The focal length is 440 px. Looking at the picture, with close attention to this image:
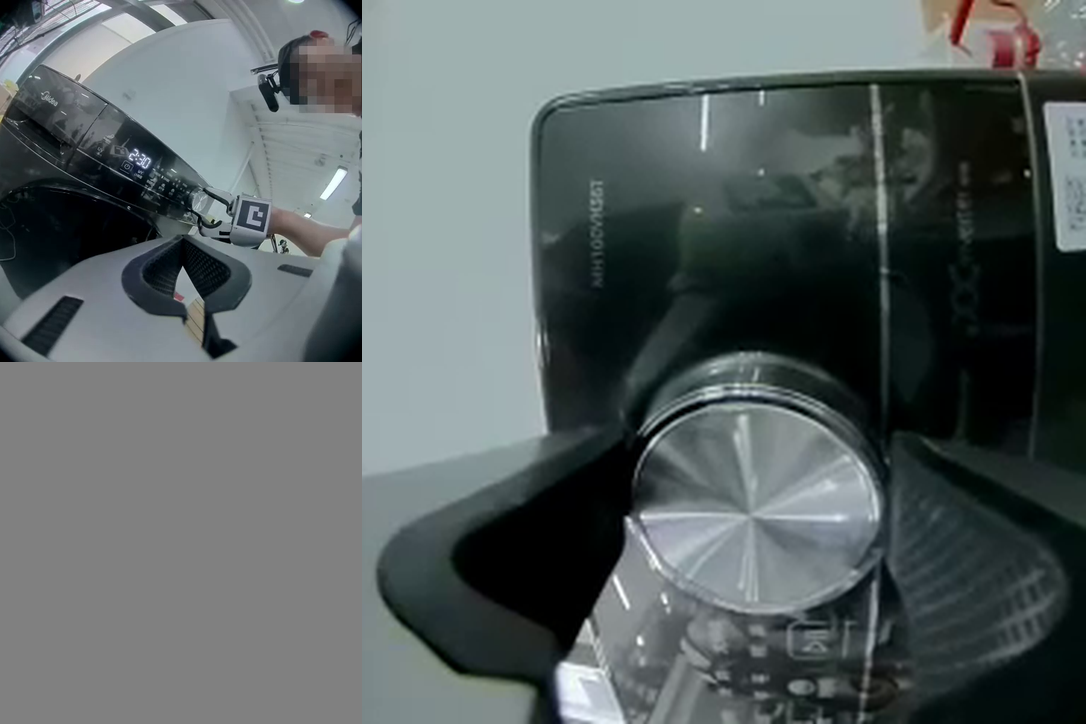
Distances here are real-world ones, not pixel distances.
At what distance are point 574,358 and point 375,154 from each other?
1.26 meters

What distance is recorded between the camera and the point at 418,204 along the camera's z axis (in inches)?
36.37

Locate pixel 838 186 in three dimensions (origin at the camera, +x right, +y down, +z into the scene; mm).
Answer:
(26, -40, 93)

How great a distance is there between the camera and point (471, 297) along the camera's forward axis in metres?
0.99

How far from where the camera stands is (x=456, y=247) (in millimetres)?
949

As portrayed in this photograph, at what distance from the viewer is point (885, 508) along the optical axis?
9.4 centimetres

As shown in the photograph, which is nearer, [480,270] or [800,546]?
[800,546]

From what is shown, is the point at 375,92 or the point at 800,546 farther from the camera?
the point at 375,92

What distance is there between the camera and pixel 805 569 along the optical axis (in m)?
0.10

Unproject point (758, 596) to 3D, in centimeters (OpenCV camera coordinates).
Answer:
(0.8, 5.8, 10.8)

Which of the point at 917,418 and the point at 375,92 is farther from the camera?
the point at 375,92

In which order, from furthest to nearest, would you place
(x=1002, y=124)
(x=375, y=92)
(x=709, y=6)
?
(x=375, y=92) → (x=709, y=6) → (x=1002, y=124)

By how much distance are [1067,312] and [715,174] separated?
95 mm

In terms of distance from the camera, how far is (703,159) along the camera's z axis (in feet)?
0.32

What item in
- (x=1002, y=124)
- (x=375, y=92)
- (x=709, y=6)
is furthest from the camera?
(x=375, y=92)

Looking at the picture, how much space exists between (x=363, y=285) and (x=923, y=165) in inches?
54.95

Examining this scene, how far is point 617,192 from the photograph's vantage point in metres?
0.10

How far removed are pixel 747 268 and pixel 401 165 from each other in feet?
3.98

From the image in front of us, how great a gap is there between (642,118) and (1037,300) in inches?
4.30

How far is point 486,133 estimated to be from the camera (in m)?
0.84

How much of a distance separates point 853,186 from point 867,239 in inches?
0.51

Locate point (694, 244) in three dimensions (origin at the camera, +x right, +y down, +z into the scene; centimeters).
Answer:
(-0.7, -2.7, 10.2)

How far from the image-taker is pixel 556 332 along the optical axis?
0.12 metres
